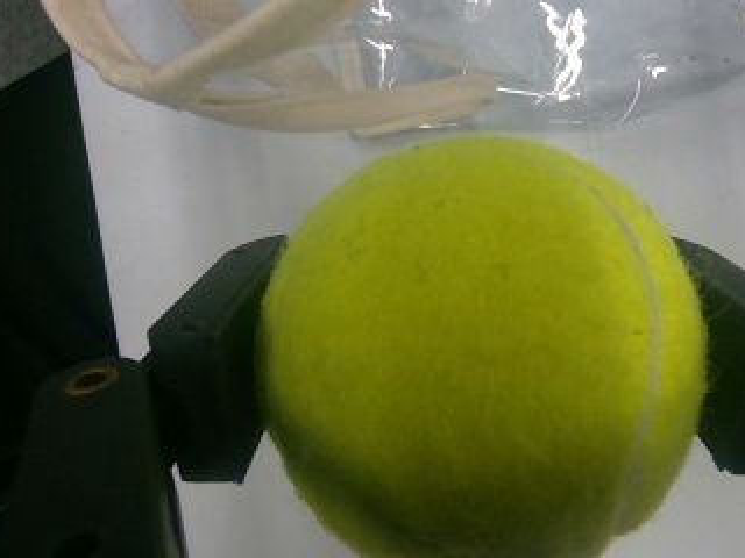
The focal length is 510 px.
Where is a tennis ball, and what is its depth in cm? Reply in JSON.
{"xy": [485, 331], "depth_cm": 6.3}
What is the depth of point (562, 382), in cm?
6.1
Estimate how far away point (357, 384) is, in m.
0.065
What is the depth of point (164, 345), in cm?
7.1
